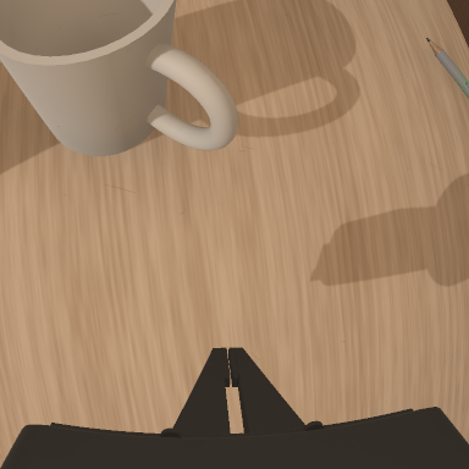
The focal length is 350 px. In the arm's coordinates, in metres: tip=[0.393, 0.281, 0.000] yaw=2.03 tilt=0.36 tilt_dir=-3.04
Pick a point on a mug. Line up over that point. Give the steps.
Mug: pixel (90, 11)
Spot straight below the gripper: (209, 331)
Gap right in the picture: about -0.061 m
Gap up in the picture: about 0.147 m
Picture right, in the arm's axes = (cos(yaw), sin(yaw)) = (cos(2.03), sin(2.03)) = (-0.443, 0.896)
Picture up, in the arm's axes = (-sin(yaw), cos(yaw)) = (-0.896, -0.443)
Move = gap right * picture right + gap up * picture up = -0.061 * (-0.443, 0.896) + 0.147 * (-0.896, -0.443) = (-0.105, -0.120) m
Target = tip + move = (0.393, 0.281) + (-0.105, -0.120) = (0.288, 0.161) m
Length of the move = sqrt((-0.105)^2 + (-0.120)^2) = 0.159 m
Lined up already (within 0.02 m)? 0.159 >= 0.02, so no
